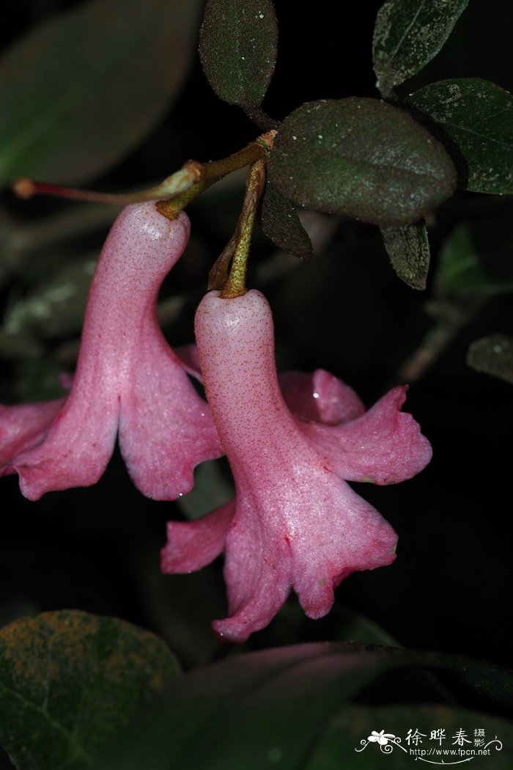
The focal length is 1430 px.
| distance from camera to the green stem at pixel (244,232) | 0.10 meters |
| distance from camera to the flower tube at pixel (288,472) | 0.10 meters |
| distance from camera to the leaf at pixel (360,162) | 0.09 meters |
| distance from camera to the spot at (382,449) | 0.11 meters |
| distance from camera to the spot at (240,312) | 0.10 meters |
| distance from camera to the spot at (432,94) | 0.10 meters |
